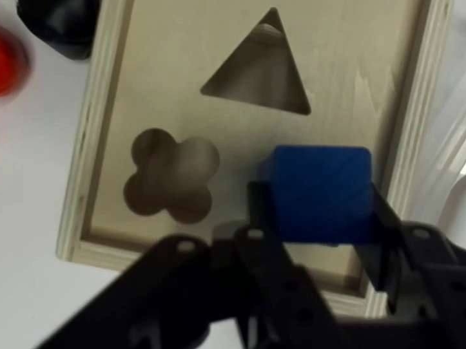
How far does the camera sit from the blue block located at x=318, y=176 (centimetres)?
14.2 centimetres, roughly.
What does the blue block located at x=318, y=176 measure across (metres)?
Somewhere near 0.032 metres.
